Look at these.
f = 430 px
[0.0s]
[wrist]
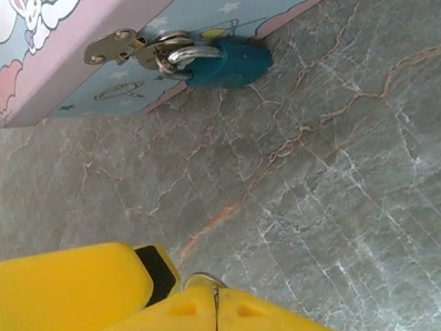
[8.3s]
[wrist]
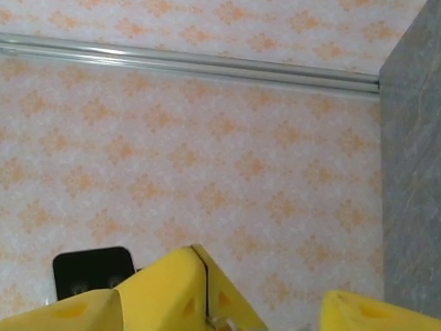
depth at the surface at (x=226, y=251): 0.748 metres
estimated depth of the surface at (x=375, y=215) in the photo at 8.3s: 0.770 metres
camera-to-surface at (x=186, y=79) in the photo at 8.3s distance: 0.855 metres
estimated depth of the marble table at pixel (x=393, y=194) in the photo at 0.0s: 0.140 metres
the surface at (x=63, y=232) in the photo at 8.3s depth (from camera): 0.753 metres
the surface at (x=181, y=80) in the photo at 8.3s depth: 0.854 metres
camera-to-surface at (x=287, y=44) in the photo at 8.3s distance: 0.778 metres
